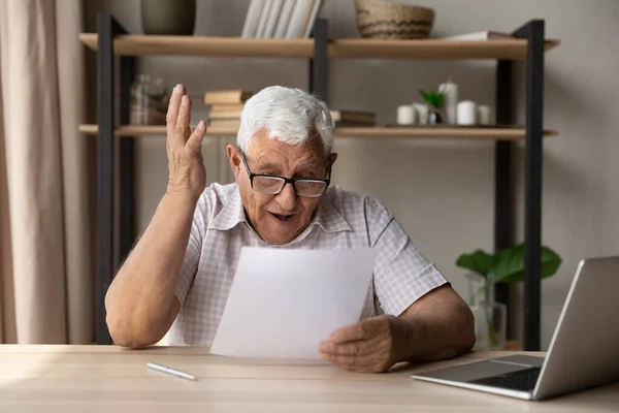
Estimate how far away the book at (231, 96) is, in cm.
277.5
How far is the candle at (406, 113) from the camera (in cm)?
285.2
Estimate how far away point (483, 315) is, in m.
2.91
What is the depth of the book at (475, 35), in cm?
278.9
